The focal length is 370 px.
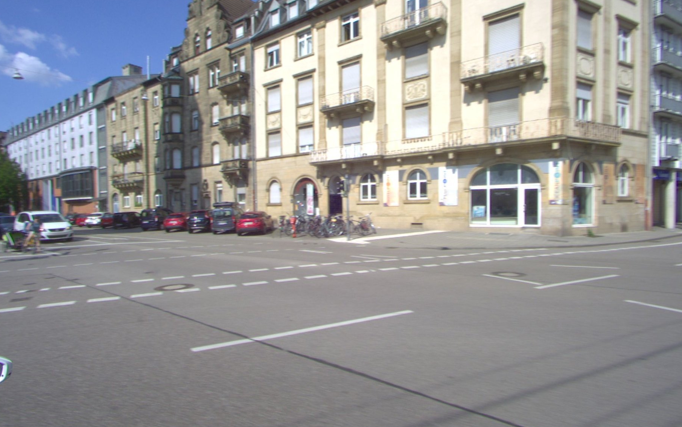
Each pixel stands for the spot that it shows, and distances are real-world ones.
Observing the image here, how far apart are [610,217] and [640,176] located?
382cm

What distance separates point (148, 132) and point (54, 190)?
39.6 meters

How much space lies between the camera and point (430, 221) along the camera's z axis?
73.9 feet

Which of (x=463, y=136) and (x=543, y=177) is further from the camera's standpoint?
(x=463, y=136)

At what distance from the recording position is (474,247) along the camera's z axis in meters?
15.3

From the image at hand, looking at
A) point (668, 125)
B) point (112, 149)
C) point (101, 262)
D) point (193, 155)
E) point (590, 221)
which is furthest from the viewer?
point (112, 149)

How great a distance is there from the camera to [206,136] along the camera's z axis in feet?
120

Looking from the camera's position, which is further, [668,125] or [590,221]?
[668,125]

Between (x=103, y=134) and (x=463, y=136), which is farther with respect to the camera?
(x=103, y=134)

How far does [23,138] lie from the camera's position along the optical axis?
248ft

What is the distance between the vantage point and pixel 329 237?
2098 centimetres

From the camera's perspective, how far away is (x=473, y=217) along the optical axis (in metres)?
25.2

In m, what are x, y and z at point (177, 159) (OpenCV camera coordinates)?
(-17.16, -5.44, 39.01)

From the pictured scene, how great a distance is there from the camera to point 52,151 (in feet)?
214

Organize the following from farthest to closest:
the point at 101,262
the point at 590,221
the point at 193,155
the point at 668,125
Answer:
the point at 193,155 → the point at 668,125 → the point at 590,221 → the point at 101,262

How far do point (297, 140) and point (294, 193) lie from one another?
13.2 feet

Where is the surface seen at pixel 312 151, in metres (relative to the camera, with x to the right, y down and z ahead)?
(-2.16, -4.54, 28.48)

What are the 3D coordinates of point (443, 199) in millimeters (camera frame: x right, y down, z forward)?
(6084, -805, 22041)

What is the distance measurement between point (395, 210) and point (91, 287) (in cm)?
1849

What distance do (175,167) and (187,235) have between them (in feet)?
54.2

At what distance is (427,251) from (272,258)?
6.38 m

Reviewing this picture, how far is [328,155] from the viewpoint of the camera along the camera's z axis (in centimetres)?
2624

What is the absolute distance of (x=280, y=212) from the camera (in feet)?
99.9
